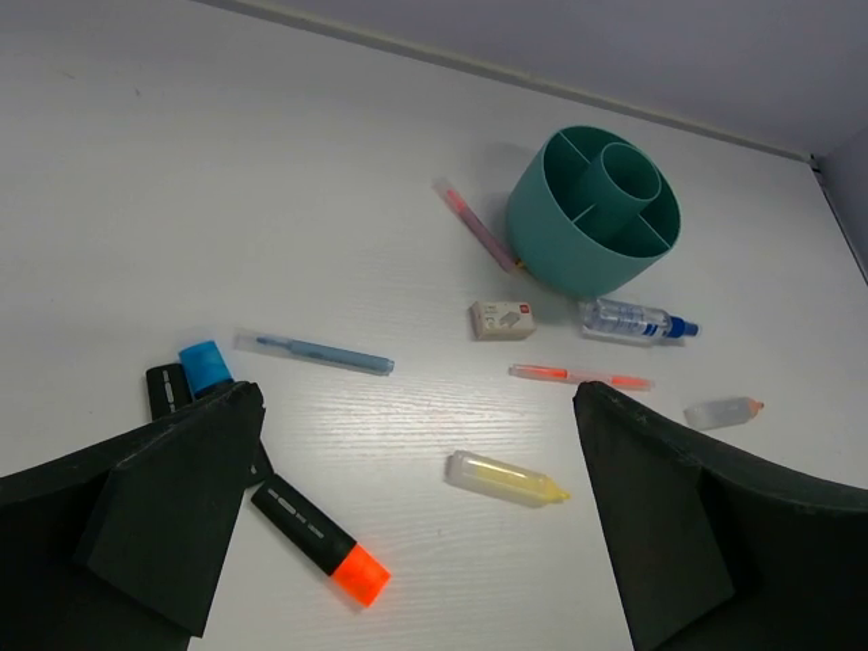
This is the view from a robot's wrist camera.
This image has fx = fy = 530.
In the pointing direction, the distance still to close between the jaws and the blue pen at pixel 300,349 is 16.2 centimetres.
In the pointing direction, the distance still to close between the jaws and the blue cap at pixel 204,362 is 13.2 centimetres.
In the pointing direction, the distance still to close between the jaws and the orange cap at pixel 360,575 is 1.2 centimetres.
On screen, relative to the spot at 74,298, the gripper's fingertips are lower.
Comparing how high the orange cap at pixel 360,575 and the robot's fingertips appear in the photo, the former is lower.
